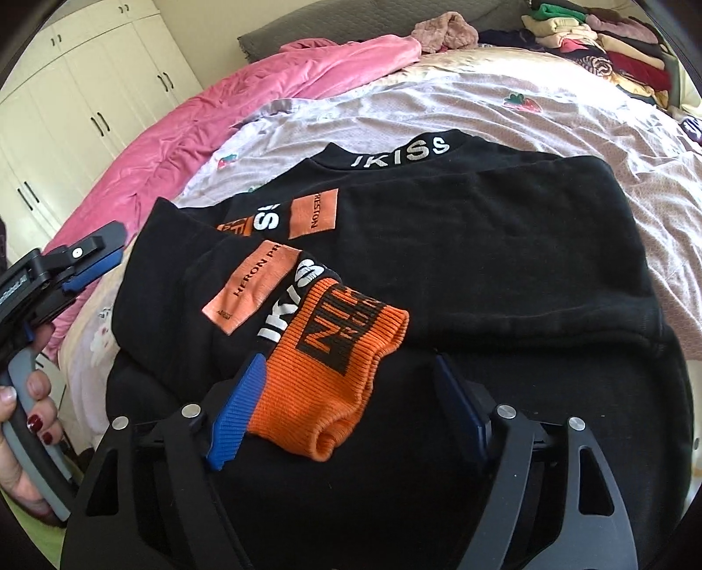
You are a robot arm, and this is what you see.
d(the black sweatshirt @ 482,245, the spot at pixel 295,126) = 39.5 cm.
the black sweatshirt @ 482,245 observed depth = 14.1 cm.
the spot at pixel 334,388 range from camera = 10.7 cm.
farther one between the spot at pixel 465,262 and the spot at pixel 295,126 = The spot at pixel 295,126.
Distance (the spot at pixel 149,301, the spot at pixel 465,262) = 24.0 cm.
